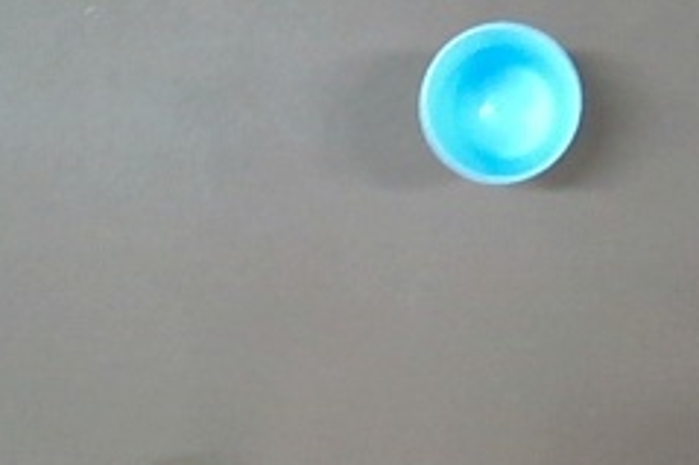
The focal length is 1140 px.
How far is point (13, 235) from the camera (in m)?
0.646
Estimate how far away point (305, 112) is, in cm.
63.3
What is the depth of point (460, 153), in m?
0.590
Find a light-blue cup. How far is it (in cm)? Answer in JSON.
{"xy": [501, 95], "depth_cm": 59.9}
